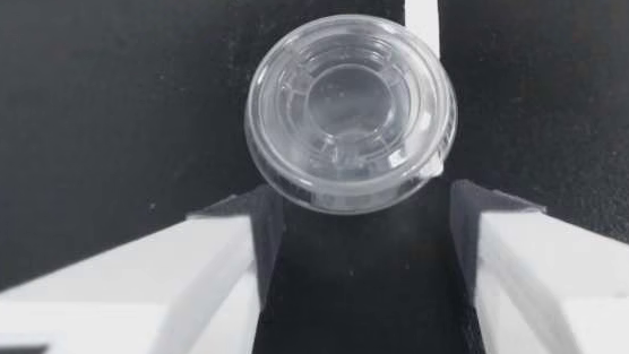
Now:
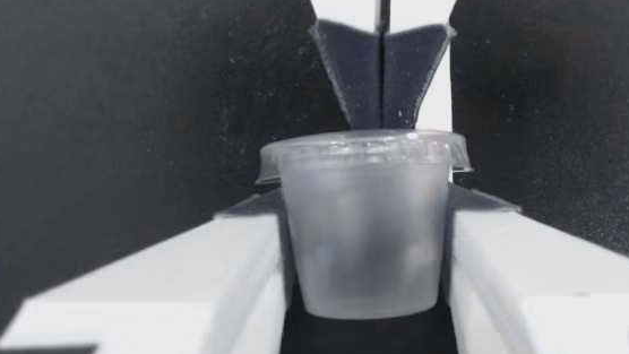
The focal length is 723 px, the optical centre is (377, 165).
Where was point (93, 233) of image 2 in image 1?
[113, 152]
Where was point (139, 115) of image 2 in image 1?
[152, 48]
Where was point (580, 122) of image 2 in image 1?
[558, 45]
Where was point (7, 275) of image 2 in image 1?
[36, 190]
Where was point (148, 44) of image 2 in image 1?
out of view
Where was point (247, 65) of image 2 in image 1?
[250, 1]
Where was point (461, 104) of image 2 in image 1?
[447, 31]
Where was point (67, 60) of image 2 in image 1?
[84, 1]
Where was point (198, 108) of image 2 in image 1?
[206, 40]
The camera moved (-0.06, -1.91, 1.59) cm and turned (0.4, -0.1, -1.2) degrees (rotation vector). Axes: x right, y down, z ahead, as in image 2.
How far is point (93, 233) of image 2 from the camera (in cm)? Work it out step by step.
Same point in image 1: (113, 152)
Lens distortion: small
With the camera's turn undone = (113, 152) rotated by (-0.4, 0.1, 1.2) degrees = (115, 152)
Disparity in y = 152 − 233 = -81 px
Pixels from centre = 152 − 165 = -13 px
Depth = (focal length × move down − pixels from centre × move ahead) ÷ disparity = (723 × (-1.91) − (-13) × 1.59) ÷ (-81) = (-1380.93 − (-20.67)) ÷ (-81) = -1360.26 ÷ (-81) = 16.8 cm
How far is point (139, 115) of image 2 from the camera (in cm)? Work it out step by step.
Same point in image 1: (152, 48)
Lens distortion: small
With the camera's turn undone = (152, 48) rotated by (-0.4, 0.1, 1.2) degrees = (156, 49)
Disparity in y = 49 − 115 = -66 px
Pixels from centre = 49 − 165 = -116 px
Depth = (focal length × move down − pixels from centre × move ahead) ÷ disparity = (723 × (-1.91) − (-116) × 1.59) ÷ (-66) = (-1380.93 − (-184.44)) ÷ (-66) = -1196.49 ÷ (-66) = 18.1 cm
